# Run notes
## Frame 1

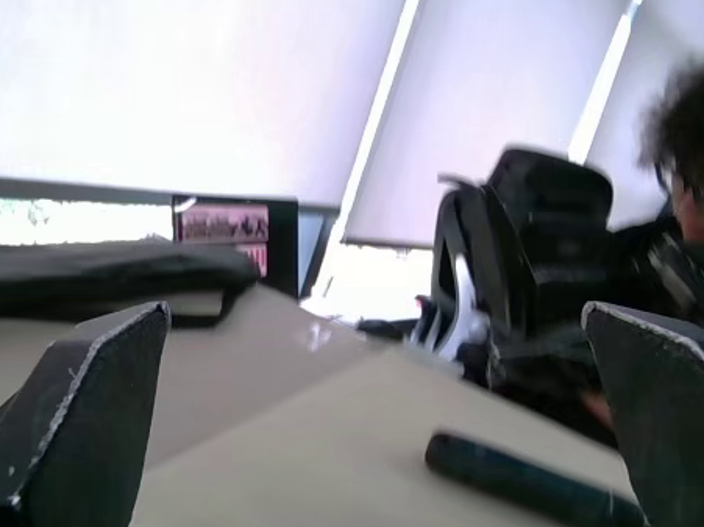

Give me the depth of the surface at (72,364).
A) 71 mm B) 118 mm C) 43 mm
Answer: A
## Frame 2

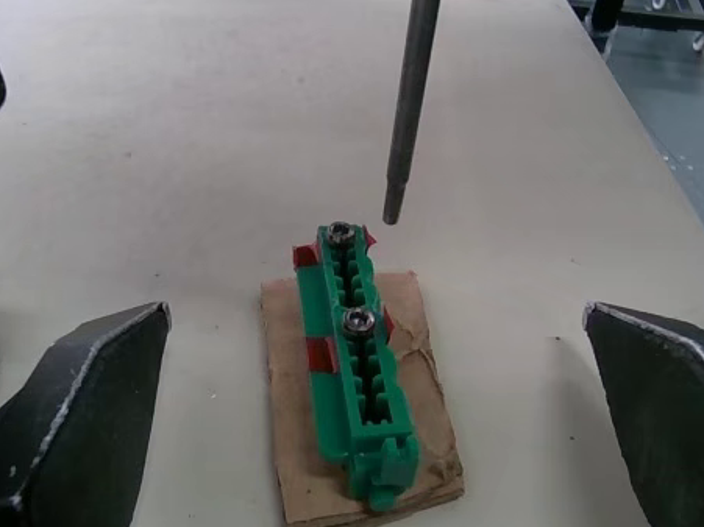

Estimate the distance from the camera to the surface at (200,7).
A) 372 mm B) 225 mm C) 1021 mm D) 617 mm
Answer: B
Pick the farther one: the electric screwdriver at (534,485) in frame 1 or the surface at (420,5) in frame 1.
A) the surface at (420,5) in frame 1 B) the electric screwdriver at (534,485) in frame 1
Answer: A
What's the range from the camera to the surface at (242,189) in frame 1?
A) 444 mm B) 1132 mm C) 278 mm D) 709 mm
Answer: B
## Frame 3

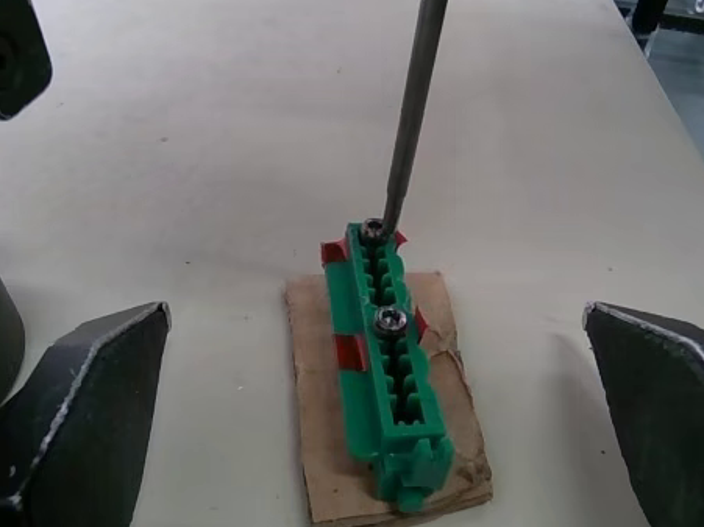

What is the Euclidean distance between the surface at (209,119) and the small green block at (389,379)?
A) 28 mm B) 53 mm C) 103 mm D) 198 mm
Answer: C
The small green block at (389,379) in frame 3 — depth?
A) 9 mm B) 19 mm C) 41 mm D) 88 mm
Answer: D
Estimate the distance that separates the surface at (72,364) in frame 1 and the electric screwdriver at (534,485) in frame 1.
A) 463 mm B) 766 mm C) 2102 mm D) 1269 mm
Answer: A
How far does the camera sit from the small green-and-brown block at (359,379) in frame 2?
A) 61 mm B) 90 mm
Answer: B
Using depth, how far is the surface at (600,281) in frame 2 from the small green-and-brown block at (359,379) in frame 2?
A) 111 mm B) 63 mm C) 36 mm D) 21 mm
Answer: B
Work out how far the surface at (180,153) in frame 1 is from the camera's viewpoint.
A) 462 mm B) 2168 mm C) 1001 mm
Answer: C
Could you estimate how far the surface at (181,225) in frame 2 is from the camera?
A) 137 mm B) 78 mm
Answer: A
